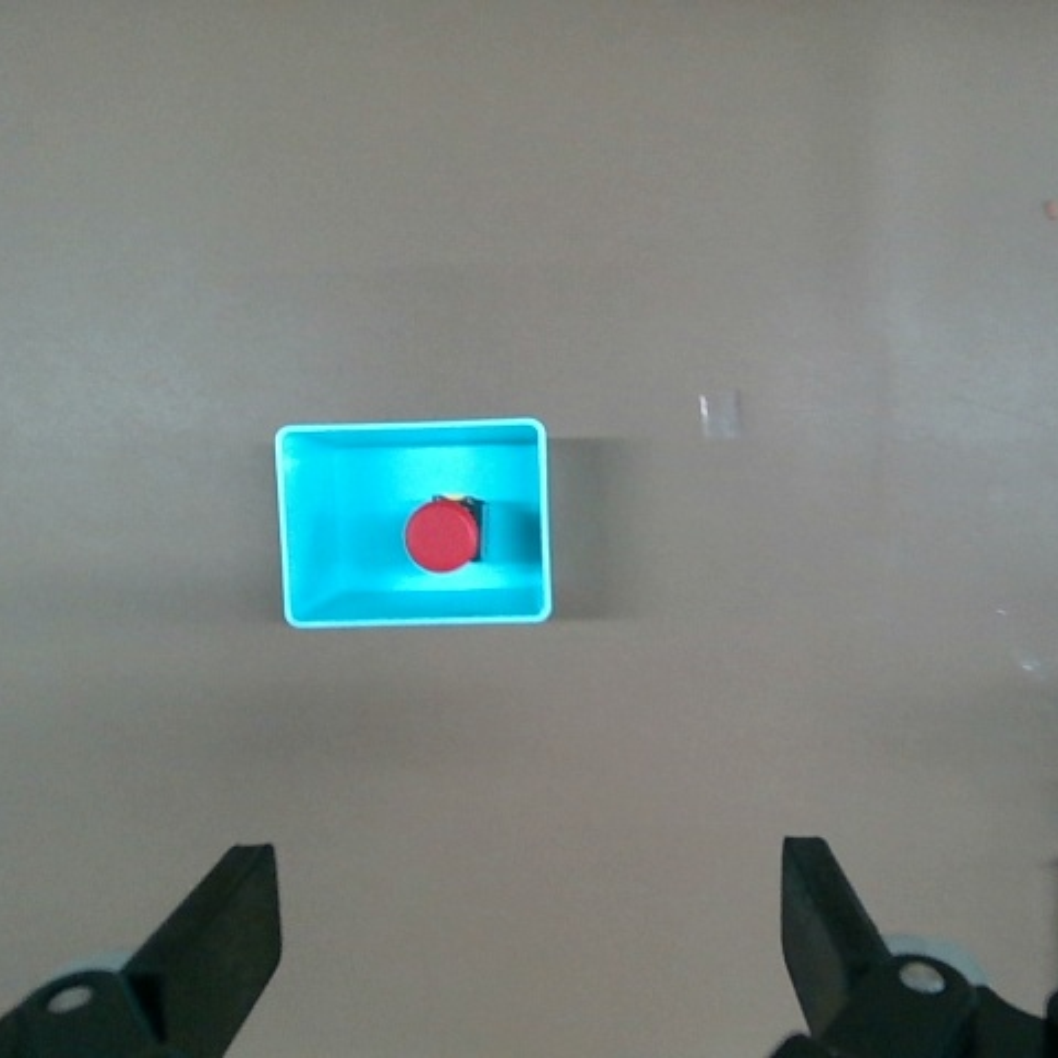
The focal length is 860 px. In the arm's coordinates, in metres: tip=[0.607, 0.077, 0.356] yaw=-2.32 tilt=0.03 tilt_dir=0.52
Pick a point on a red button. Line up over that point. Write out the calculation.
Red button: pixel (441, 530)
Spot straight below the gripper: (588, 592)
Offset right in the image ≈ -0.073 m
Offset up in the image ≈ 0.046 m
Image right, in the arm's axes = (cos(yaw), sin(yaw)) = (cos(-2.32), sin(-2.32)) = (-0.681, -0.732)
Image up, in the arm's axes = (-sin(yaw), cos(yaw)) = (0.732, -0.681)
Move = offset right * image right + offset up * image up = -0.073 * (-0.681, -0.732) + 0.046 * (0.732, -0.681) = (0.083, 0.022) m
Target = tip + move = (0.607, 0.077) + (0.083, 0.022) = (0.690, 0.099) m
Distance to move = sqrt(0.083^2 + 0.022^2) = 0.086 m
Lined up to begin with (within 0.02 m)? 0.086 >= 0.02, so no
